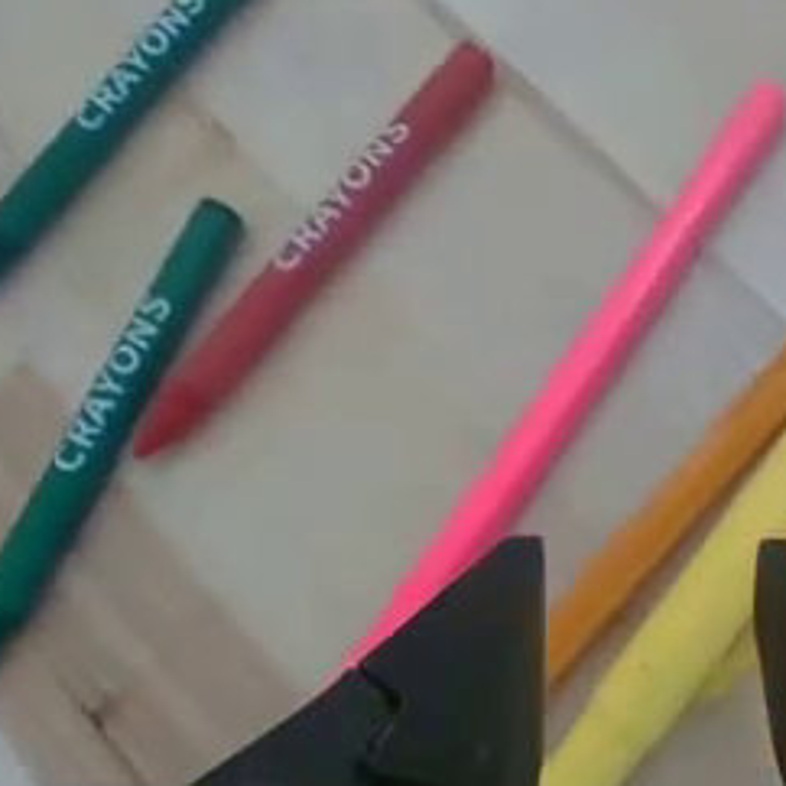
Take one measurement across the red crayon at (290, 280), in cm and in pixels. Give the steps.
Physical size ≈ 8.8 cm
Endpoints: (140, 455), (486, 54)
Apparent size = √((486 − 140)² + (455 − 54)²) = 530 px
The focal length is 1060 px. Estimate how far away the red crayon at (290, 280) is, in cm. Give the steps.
Depth = focal length × physical size ÷ apparent size = 1060 × 8.8 ÷ 530 = 17.6 cm
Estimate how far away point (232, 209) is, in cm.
18.0
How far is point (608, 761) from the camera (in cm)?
14.3
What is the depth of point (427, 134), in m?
0.178
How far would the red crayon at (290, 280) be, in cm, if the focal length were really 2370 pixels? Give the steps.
Depth = focal length × physical size ÷ apparent size = 2370 × 8.8 ÷ 530 = 39.4 cm
